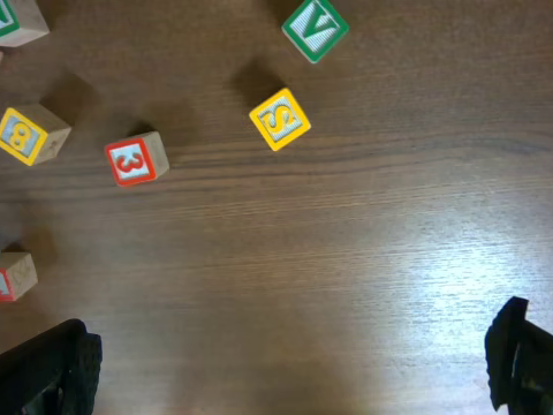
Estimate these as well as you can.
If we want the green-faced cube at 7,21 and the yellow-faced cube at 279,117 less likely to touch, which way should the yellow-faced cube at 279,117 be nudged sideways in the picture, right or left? Right
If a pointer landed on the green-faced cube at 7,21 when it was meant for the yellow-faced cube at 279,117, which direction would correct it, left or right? Right
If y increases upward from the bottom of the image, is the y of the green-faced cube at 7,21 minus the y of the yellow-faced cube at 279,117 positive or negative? Positive
